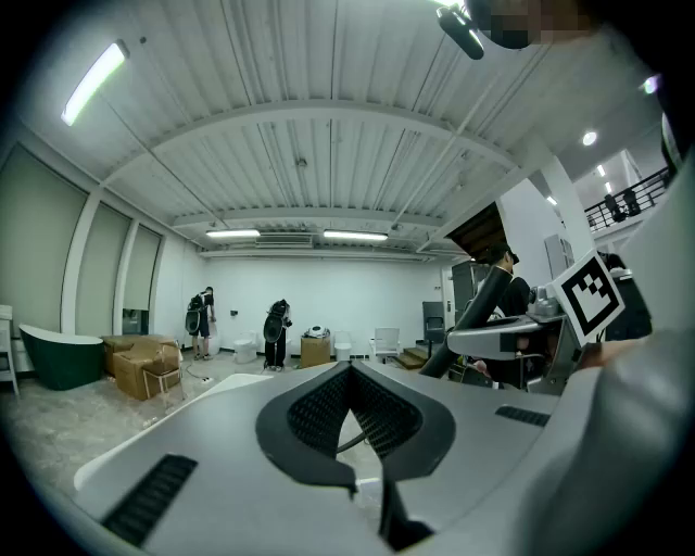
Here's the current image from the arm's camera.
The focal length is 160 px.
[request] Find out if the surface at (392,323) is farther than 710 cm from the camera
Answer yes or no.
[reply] No.
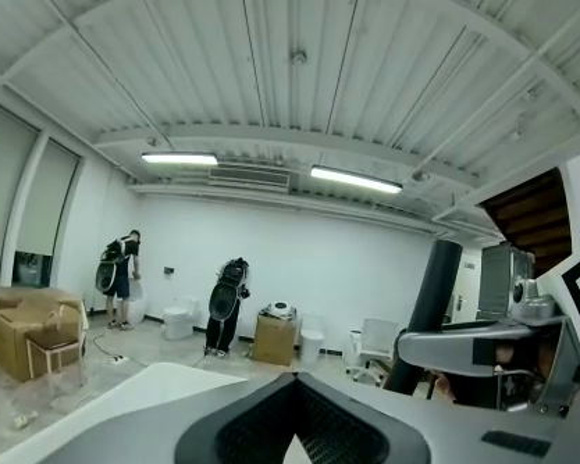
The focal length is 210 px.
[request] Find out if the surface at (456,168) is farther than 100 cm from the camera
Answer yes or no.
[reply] Yes.
